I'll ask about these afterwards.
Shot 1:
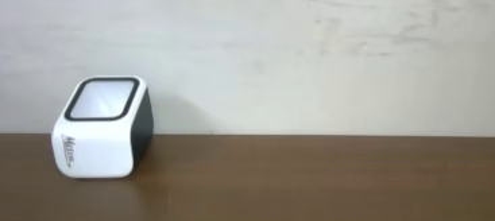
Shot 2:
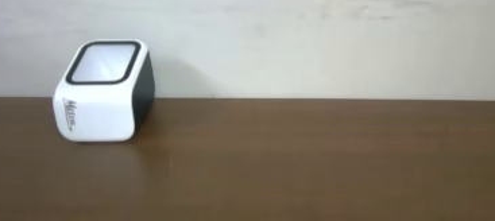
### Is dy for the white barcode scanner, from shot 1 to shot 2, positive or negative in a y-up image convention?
positive

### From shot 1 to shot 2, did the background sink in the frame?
no

